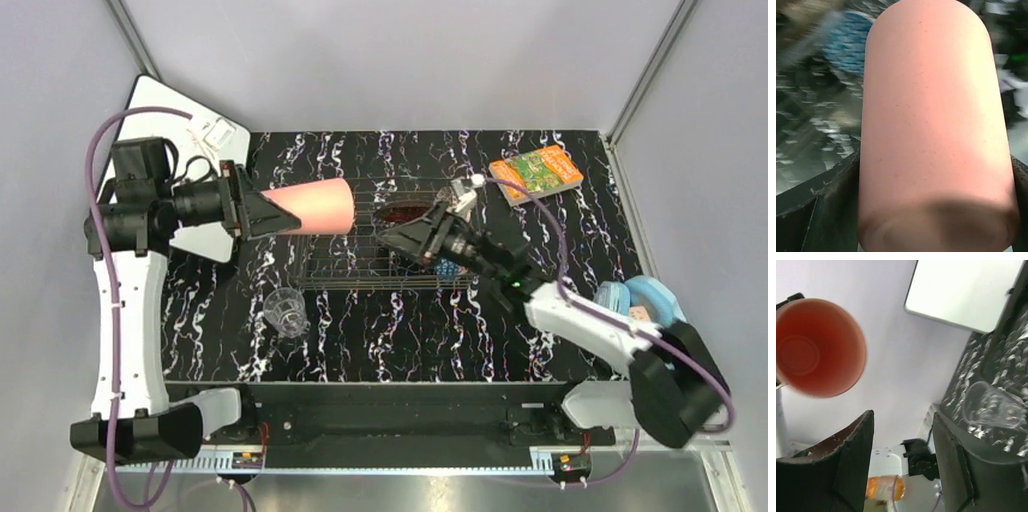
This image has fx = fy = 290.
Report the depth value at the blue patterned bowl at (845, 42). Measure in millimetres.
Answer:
540 mm
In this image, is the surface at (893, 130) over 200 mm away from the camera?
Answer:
No
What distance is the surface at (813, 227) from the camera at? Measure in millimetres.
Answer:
79 mm
